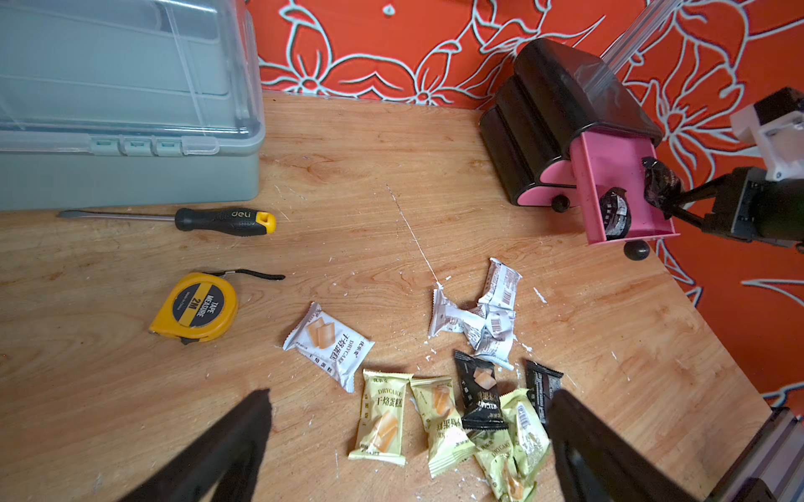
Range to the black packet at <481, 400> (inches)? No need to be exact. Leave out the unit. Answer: 12
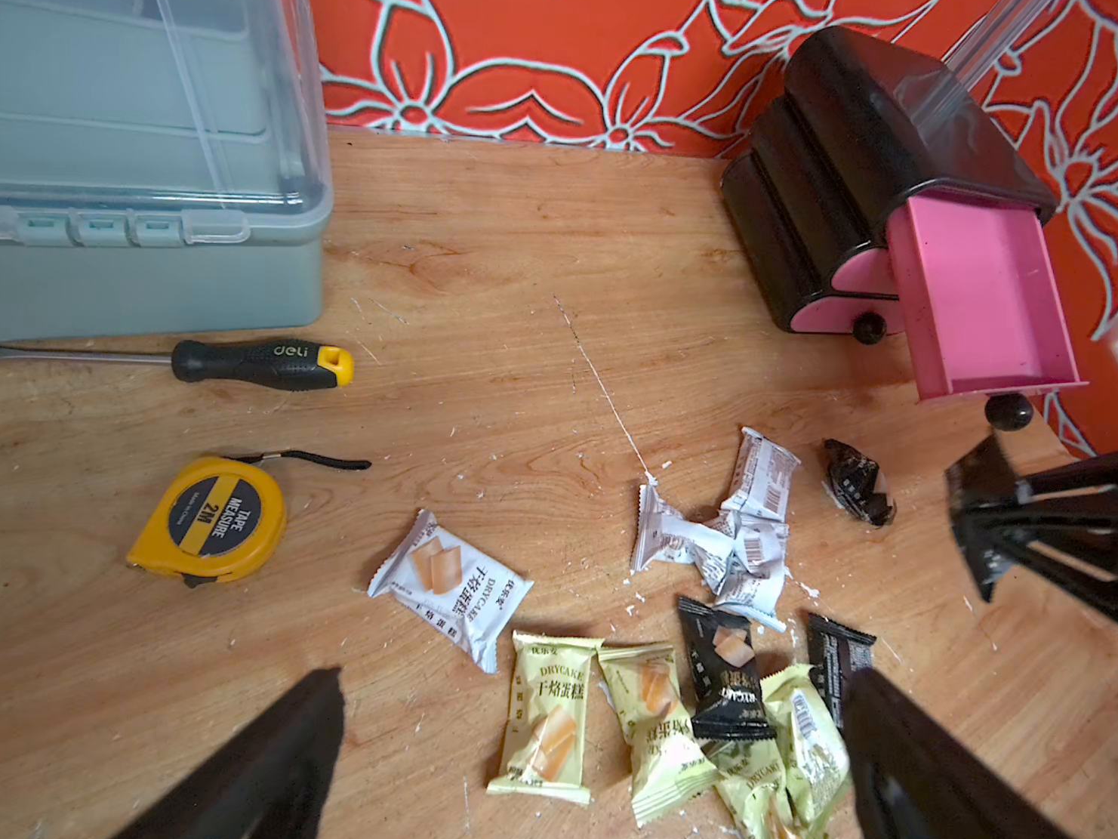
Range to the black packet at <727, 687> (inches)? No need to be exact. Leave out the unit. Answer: 12
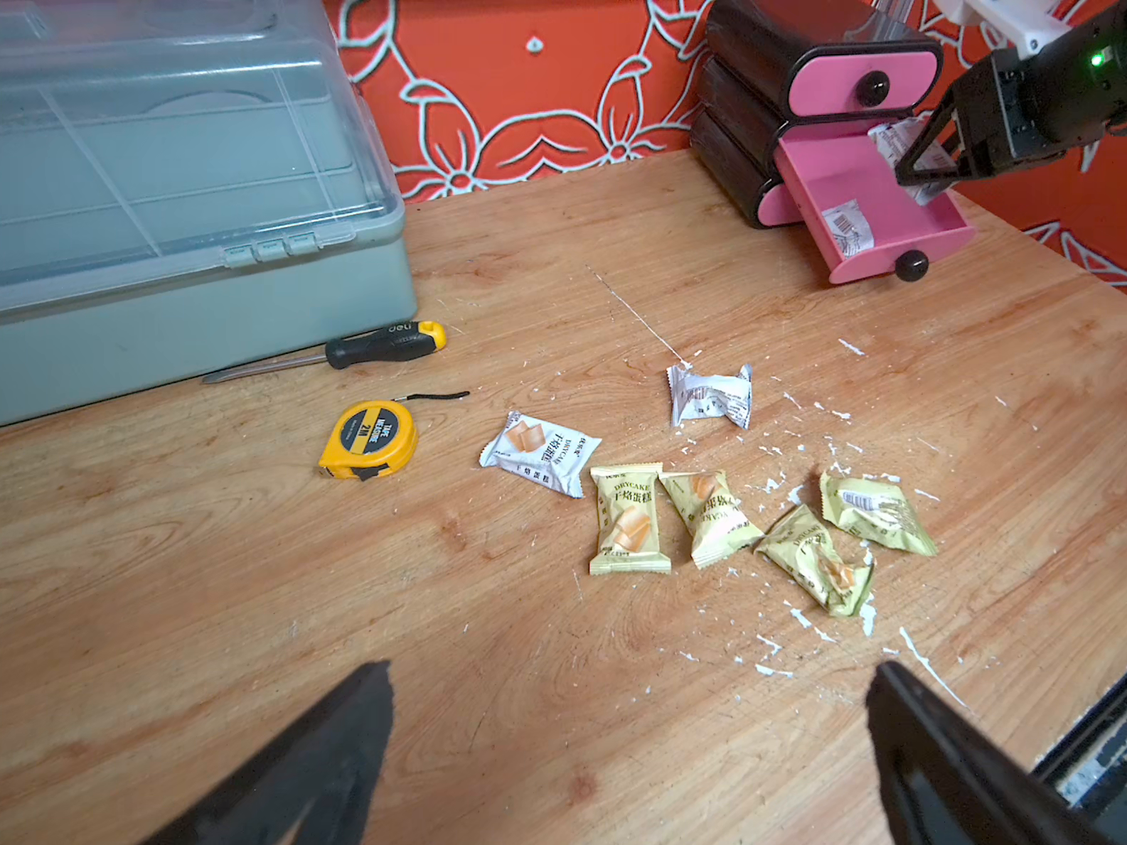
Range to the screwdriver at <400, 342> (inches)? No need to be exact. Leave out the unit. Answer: 16
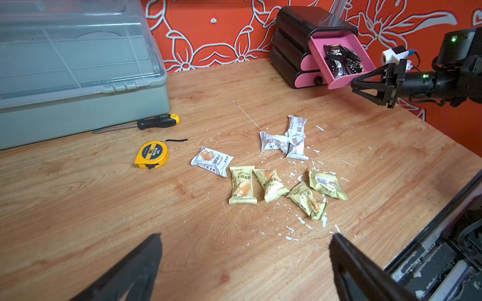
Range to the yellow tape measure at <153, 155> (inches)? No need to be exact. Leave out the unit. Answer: 14
